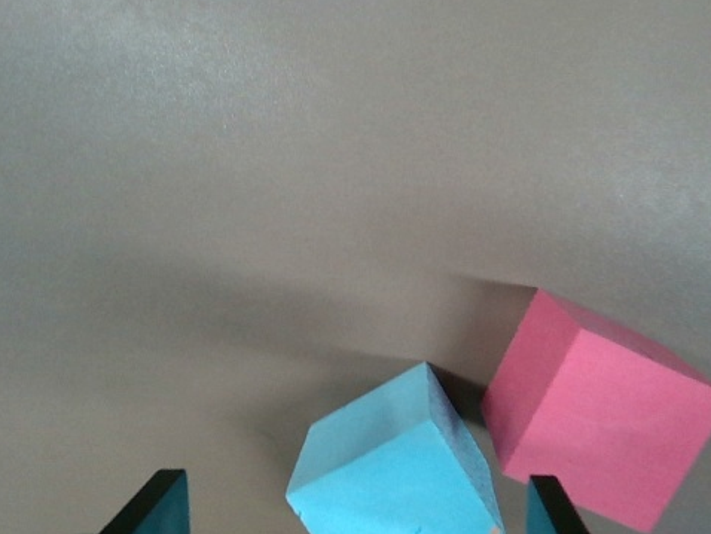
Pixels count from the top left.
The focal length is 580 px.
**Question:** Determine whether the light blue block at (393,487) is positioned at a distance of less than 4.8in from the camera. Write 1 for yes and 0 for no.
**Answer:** 0

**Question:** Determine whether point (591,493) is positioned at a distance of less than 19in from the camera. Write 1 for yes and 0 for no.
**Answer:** 1

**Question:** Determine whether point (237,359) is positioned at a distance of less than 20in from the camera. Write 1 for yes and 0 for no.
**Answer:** 1

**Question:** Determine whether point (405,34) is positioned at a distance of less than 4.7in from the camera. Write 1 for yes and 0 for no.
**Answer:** 0

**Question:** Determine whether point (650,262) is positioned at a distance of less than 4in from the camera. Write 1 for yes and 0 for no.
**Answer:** 0

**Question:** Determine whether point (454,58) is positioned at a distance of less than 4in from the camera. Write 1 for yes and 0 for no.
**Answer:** 0

